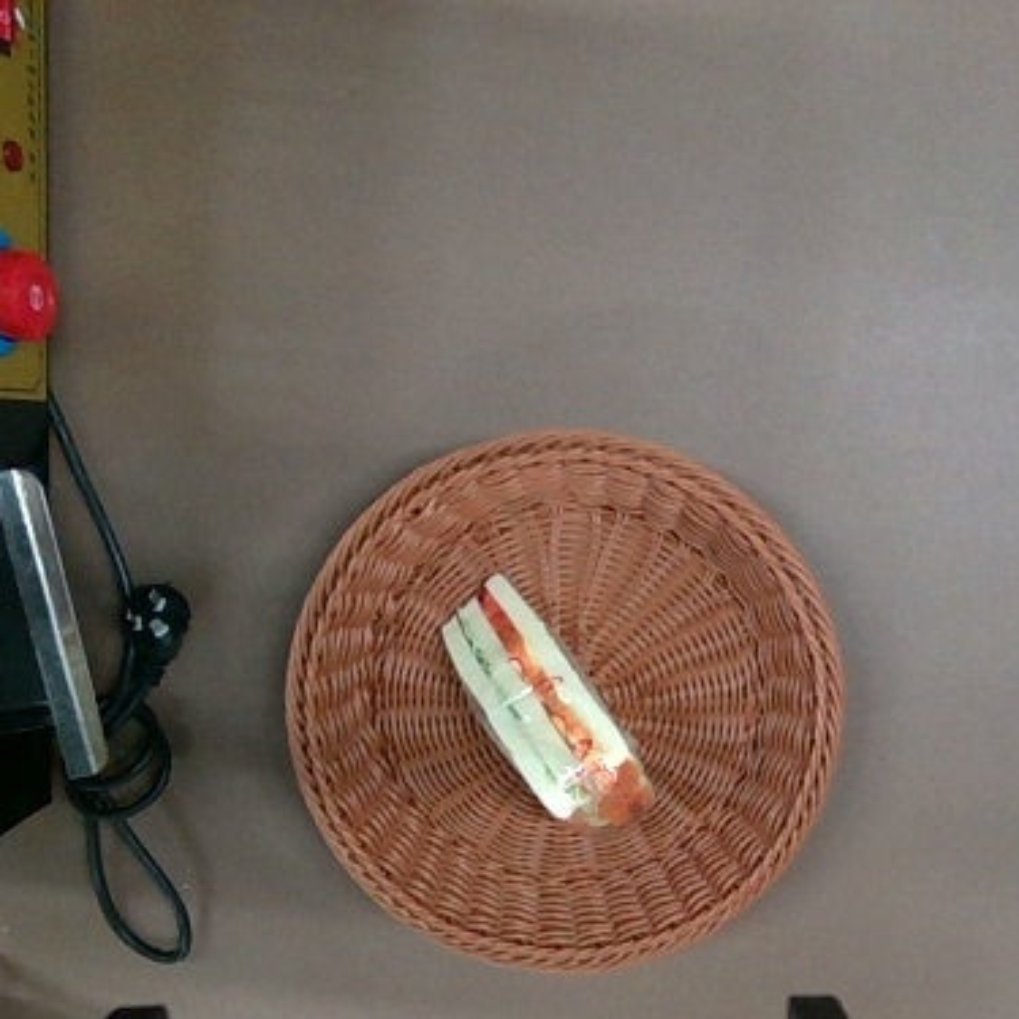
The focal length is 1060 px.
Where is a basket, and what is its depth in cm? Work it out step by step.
Position in the image: (392, 813)
Opposite edges: (286, 701), (843, 701)
Size in the image = 843 - 286 = 557 px
True size: about 29.3 cm
Depth = focal length * true size / size in the image = 1060 * 29.3 / 557 = 55.8 cm
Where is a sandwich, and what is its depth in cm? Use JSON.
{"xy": [542, 710], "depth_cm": 51.6}
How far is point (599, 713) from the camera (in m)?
0.506
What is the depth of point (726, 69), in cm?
54.0
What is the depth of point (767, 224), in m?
0.556
